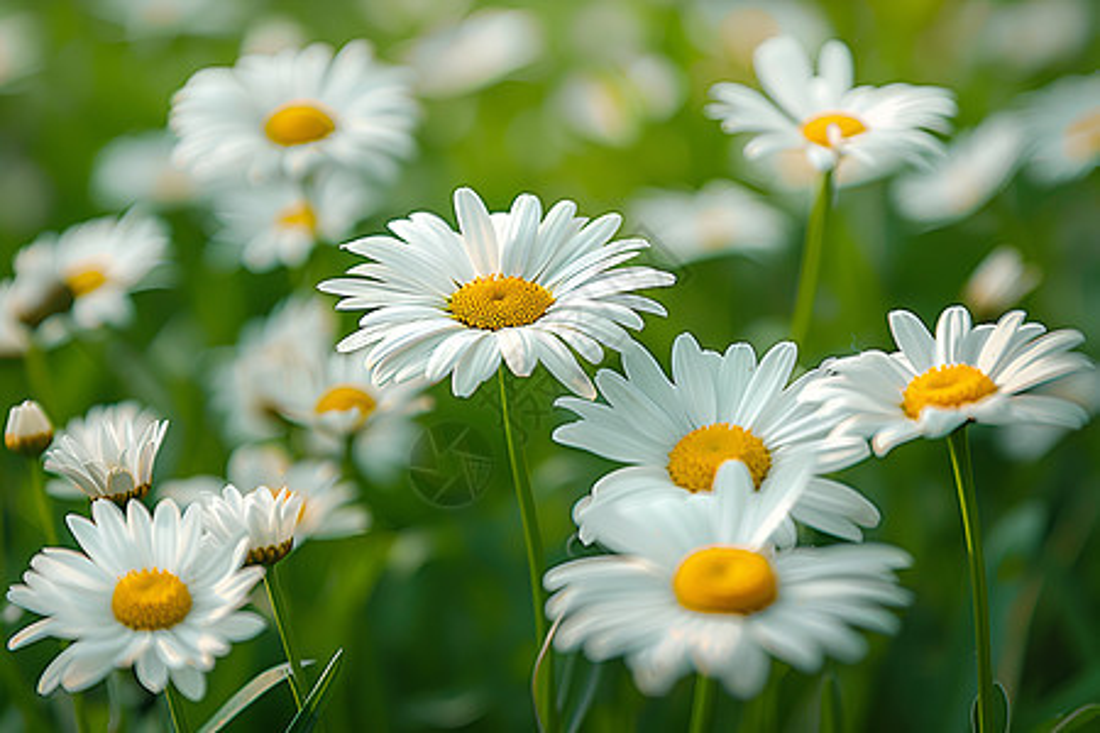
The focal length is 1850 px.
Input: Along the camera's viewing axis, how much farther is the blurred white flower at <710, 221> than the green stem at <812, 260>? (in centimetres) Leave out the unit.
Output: 15.8
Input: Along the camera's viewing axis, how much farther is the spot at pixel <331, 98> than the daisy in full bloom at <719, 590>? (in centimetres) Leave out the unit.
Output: 15.8
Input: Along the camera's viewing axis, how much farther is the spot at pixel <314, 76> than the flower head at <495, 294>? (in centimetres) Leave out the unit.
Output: 11.4
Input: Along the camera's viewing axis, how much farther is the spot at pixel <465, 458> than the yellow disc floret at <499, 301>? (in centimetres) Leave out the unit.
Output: 8.4
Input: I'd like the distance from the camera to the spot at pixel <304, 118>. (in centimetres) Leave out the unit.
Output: 39.6
